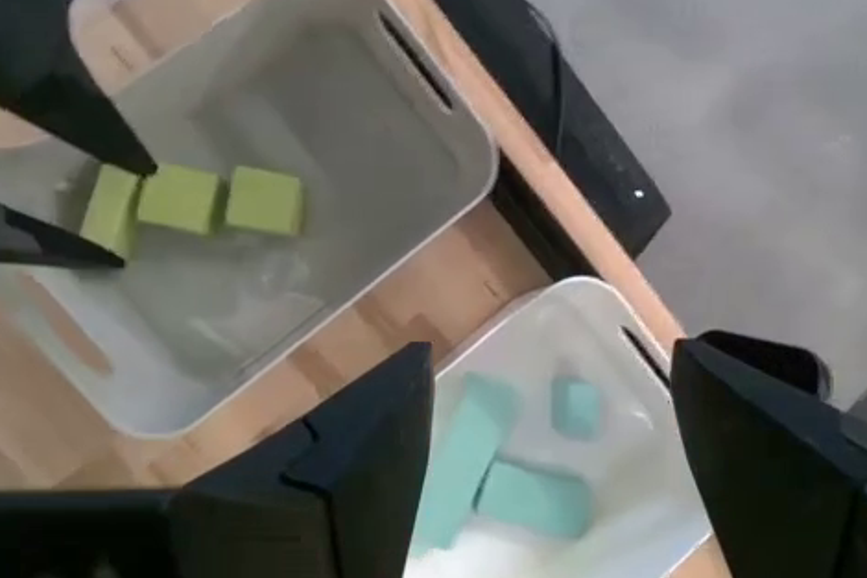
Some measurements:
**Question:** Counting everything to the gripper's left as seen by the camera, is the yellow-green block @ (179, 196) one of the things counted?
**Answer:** yes

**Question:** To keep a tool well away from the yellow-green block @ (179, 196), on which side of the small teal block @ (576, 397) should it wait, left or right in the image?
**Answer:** right

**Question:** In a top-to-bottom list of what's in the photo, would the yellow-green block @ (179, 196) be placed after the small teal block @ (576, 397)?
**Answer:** no

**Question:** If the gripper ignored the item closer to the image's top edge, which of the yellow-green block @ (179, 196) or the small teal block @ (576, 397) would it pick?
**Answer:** the small teal block

